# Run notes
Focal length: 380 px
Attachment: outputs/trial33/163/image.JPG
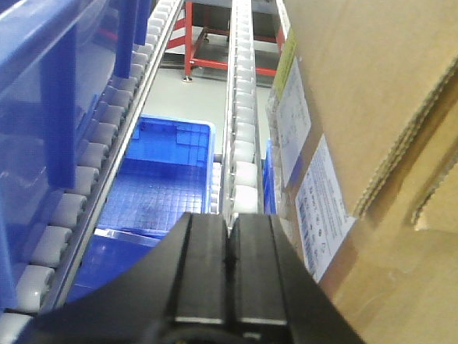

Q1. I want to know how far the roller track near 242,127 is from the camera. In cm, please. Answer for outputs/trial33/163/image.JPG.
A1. 45.7 centimetres.

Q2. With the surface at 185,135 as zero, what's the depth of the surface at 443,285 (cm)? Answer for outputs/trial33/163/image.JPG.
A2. -83.1 centimetres.

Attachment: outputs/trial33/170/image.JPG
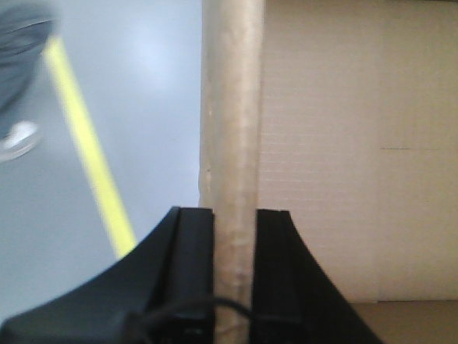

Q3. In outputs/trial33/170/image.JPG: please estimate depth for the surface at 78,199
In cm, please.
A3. 111.9 centimetres.

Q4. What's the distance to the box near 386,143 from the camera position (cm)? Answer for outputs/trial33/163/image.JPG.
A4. 16.2 centimetres.

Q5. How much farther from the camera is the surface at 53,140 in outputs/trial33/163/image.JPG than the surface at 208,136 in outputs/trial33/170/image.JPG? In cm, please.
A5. 14.4 centimetres.

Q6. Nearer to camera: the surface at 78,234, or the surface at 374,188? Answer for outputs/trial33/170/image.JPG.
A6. The surface at 374,188.

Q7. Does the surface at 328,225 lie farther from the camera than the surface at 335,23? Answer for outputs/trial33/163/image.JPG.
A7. No.

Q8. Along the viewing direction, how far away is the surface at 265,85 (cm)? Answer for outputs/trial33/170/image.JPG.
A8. 34.9 centimetres.

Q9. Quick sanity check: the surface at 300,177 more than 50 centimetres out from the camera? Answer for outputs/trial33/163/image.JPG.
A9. No.

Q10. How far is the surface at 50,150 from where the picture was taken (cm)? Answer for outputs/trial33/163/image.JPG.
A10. 26.8 centimetres.

